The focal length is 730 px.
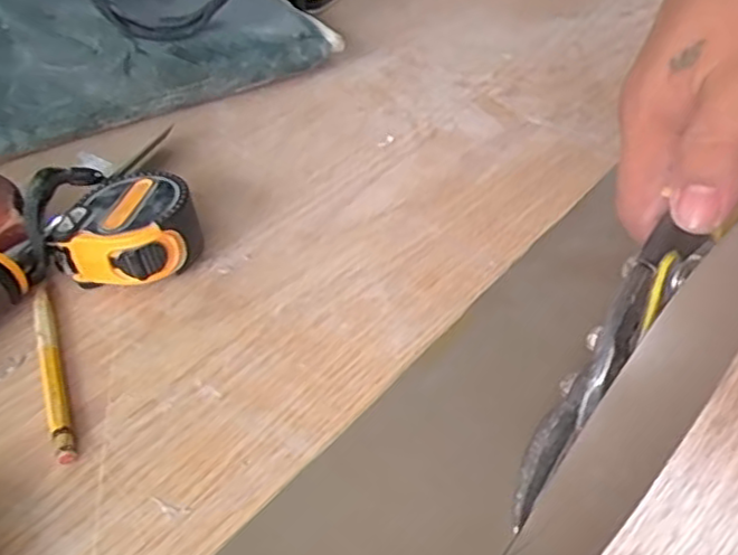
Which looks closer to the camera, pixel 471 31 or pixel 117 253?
pixel 117 253

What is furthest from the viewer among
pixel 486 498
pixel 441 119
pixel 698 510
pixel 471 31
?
pixel 471 31

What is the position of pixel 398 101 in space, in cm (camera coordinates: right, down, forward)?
(2.0, -12.1, 50.4)

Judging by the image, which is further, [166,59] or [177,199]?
[166,59]

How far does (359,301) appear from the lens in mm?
354

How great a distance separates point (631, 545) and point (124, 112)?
410 mm

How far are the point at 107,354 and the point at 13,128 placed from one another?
0.194m

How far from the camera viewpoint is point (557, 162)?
0.441m

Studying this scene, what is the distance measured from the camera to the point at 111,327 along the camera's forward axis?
1.132 ft

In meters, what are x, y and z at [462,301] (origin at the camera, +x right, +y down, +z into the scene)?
(0.045, 0.012, 0.351)

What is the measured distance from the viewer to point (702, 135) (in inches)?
10.29

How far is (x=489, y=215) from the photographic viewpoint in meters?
0.404

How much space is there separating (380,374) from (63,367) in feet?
0.461

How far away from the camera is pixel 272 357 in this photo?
32.8 cm

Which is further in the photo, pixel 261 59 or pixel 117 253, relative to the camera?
pixel 261 59

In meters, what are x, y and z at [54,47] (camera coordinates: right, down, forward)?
(-0.180, -0.131, 0.419)

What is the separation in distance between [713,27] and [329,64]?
1.052 ft

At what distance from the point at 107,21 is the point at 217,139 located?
9.3 cm

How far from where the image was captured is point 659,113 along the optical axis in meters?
0.290

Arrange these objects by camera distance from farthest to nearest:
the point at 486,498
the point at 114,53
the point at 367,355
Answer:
the point at 114,53 → the point at 367,355 → the point at 486,498

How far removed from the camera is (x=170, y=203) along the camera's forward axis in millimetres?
353

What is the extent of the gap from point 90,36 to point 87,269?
6.02 inches

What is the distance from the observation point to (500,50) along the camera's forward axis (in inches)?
21.83
